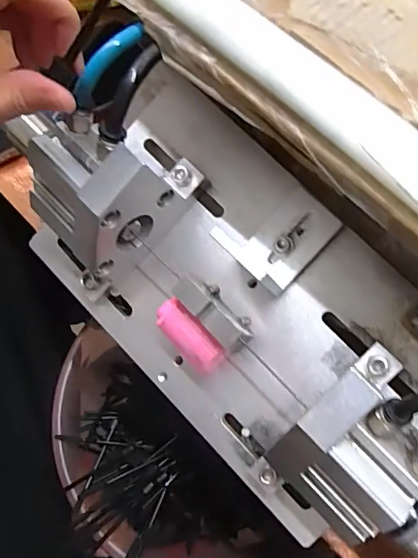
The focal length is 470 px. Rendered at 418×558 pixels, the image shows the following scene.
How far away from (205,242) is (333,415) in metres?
0.150

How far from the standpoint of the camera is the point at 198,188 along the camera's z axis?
0.312 metres

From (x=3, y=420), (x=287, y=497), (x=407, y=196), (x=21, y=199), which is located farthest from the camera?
(x=3, y=420)

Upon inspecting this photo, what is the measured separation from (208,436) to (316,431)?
0.329 ft

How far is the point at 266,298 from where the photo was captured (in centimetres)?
29.4

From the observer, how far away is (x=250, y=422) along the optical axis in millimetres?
280

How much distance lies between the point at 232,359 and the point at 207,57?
16.4cm

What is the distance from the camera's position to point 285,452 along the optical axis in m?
0.226

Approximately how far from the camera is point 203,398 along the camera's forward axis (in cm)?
29.5

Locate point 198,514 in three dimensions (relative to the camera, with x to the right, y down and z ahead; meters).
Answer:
(-0.008, 0.248, 0.462)

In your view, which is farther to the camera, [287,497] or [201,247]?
[201,247]

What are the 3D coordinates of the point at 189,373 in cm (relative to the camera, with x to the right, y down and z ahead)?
(-1.0, 6.4, 30.1)

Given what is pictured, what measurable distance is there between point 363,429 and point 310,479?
0.133 feet

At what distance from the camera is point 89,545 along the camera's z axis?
0.438 m

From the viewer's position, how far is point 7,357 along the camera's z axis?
1.693ft

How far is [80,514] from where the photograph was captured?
0.445 meters

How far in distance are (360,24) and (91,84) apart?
14.1 centimetres

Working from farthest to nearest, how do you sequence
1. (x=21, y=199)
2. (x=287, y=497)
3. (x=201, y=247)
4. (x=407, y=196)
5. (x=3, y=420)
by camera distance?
1. (x=3, y=420)
2. (x=21, y=199)
3. (x=201, y=247)
4. (x=287, y=497)
5. (x=407, y=196)

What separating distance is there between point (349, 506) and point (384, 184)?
5.98 inches

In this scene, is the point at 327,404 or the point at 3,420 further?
the point at 3,420

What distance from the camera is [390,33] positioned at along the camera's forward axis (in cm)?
24.0

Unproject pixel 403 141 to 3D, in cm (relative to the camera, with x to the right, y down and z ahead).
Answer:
(8.4, -5.6, 19.9)

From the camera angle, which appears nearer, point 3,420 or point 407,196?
point 407,196
